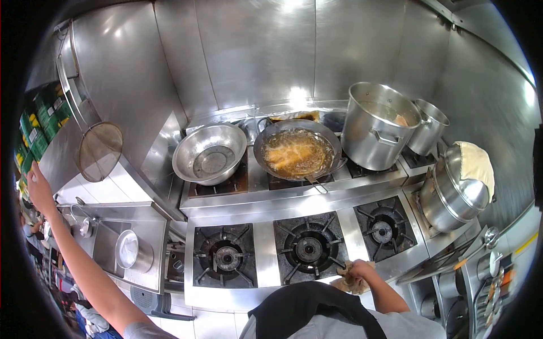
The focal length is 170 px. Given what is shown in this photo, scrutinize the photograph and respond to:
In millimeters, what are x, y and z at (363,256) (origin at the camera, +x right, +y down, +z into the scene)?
(364, 394, 640)

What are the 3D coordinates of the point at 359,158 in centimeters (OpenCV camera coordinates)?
(37.8, -4.5, 79.0)

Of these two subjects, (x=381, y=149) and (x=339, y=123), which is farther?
(x=339, y=123)

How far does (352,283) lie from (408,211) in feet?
1.69

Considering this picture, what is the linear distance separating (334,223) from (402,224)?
422mm

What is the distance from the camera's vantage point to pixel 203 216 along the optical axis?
2.806 feet

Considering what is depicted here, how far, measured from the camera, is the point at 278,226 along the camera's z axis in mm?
764

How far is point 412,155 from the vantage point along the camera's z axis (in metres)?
0.87

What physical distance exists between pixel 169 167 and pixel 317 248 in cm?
80.6

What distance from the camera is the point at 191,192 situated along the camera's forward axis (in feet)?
2.51

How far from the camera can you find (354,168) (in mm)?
827

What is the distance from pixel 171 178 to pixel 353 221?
0.90m

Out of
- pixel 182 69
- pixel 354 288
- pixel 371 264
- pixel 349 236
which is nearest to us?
pixel 354 288

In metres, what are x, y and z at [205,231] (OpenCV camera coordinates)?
(-0.375, 0.314, 0.757)

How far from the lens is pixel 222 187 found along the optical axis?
79.5cm

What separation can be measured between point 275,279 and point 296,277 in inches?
3.30

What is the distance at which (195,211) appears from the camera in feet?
2.81

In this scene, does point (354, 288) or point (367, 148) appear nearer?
point (354, 288)

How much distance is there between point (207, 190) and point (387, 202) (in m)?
0.93

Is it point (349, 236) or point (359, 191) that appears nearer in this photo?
point (349, 236)

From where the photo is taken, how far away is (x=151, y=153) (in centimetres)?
56.2

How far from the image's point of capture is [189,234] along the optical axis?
0.73m

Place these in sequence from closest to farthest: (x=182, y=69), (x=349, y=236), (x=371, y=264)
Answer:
(x=371, y=264), (x=349, y=236), (x=182, y=69)
